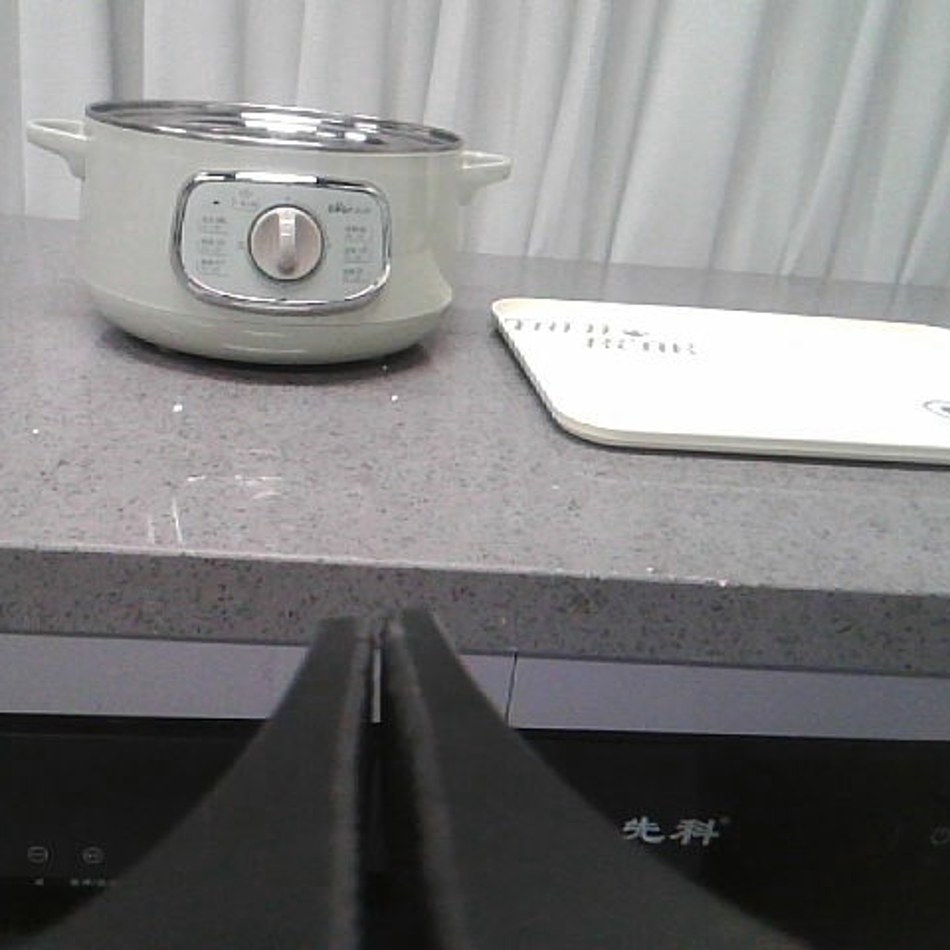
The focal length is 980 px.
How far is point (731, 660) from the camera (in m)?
0.41
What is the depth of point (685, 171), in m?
0.96
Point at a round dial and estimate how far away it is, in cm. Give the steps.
Position in the image: (284, 242)
Edge pixels: (285, 206), (285, 280)
Size in the image = 280 − 206 = 74 px
Real size ≈ 3.8 cm
Distance from the camera = focal length × real size / size in the image = 980 × 3.8 / 74 = 50.3 cm
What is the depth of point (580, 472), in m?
0.49
